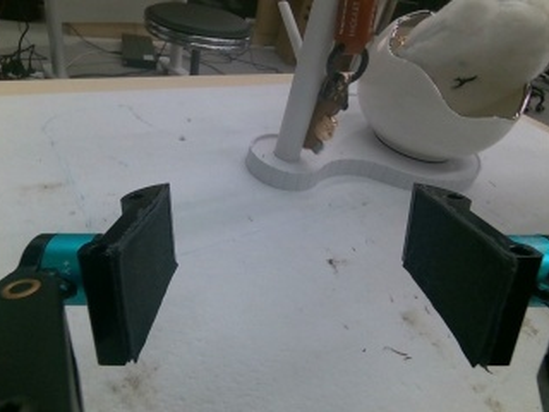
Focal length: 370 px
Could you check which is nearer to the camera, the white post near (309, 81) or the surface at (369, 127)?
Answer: the white post near (309, 81)
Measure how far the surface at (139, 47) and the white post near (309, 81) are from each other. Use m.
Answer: 2.151 m
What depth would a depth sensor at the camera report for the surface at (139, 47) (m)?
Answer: 2.076 m
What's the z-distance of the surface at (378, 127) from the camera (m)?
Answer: 0.328 m
